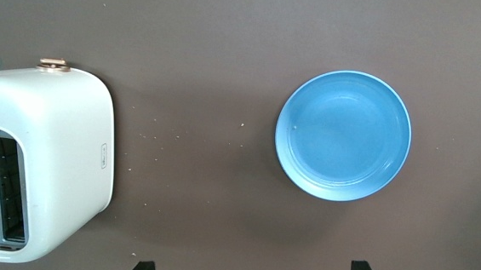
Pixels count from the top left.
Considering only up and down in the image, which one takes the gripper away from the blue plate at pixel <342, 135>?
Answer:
down
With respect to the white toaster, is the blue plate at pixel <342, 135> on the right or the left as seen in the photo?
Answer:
right
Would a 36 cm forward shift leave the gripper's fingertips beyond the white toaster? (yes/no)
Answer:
yes
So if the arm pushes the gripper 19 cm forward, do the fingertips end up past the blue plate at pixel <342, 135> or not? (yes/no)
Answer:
no
